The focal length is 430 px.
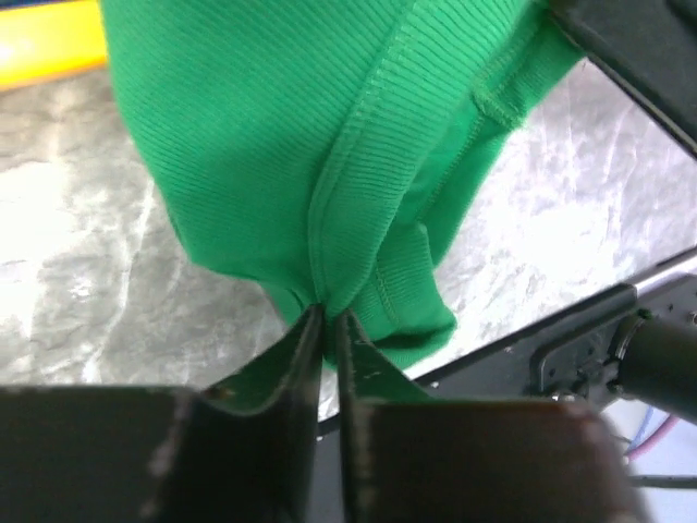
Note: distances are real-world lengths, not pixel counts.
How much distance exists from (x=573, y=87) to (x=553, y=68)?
148 millimetres

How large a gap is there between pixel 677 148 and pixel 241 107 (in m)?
0.351

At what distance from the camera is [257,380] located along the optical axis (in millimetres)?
83

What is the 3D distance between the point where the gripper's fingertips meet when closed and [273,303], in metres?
0.044

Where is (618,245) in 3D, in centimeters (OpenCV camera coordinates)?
(19.4, -1.3, 30.2)

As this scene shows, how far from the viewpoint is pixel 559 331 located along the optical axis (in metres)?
0.283

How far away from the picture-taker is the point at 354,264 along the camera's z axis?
0.137 m

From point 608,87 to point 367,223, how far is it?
0.760 ft

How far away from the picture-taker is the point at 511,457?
31 millimetres

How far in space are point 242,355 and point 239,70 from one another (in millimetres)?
122

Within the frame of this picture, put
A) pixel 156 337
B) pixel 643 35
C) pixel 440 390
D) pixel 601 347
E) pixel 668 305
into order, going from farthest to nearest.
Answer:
1. pixel 668 305
2. pixel 601 347
3. pixel 440 390
4. pixel 156 337
5. pixel 643 35

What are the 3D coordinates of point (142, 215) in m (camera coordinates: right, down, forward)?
(-0.075, -0.018, 0.154)

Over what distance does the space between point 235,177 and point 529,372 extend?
0.240 m

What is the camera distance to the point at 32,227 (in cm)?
13.9

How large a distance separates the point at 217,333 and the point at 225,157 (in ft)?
0.293

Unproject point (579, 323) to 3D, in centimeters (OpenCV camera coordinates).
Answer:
(16.0, 4.0, 29.1)

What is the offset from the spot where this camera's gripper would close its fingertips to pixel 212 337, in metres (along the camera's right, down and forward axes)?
(-0.049, 0.012, 0.026)

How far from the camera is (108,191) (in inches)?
5.82

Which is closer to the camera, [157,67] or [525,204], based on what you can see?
[157,67]

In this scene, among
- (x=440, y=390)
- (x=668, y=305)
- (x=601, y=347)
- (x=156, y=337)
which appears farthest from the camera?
(x=668, y=305)

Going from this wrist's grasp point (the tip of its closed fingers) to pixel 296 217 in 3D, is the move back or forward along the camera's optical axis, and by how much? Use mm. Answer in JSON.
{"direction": "back", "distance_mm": 20}

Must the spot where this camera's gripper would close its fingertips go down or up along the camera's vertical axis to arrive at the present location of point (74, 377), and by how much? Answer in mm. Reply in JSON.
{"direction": "down", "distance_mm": 24}

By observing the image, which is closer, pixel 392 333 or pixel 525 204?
pixel 392 333

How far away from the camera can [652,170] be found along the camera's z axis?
1.003ft

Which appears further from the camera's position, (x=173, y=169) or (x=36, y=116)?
(x=36, y=116)

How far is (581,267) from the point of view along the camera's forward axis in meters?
0.286

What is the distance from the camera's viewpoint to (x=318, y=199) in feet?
0.401
